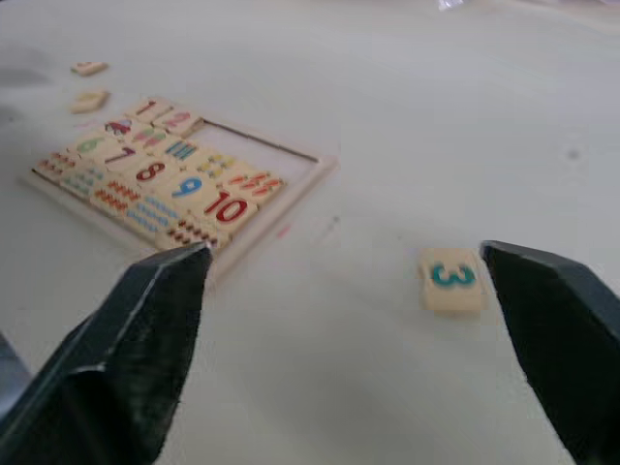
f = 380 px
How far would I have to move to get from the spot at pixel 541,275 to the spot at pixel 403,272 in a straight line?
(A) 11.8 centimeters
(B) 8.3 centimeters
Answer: A
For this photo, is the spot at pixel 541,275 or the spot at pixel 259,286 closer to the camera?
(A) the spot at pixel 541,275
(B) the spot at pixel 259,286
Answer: A
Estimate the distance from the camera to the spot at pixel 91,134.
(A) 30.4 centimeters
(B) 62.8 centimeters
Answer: A
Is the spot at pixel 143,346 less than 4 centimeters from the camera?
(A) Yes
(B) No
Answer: B
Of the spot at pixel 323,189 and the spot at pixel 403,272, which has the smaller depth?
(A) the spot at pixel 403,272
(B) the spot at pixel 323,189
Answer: A
